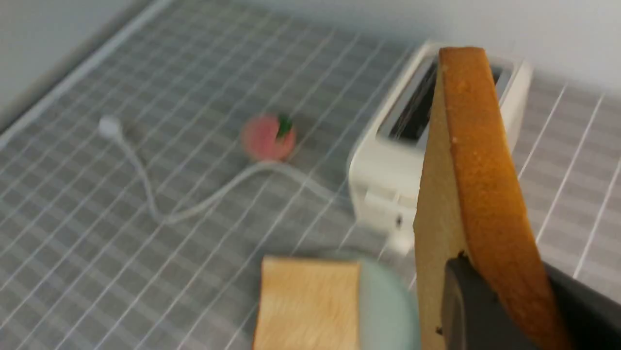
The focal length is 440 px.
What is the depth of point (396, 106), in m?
0.454
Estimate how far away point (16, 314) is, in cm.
61.1
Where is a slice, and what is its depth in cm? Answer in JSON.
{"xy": [307, 321], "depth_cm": 46.9}
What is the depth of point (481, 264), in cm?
9.7
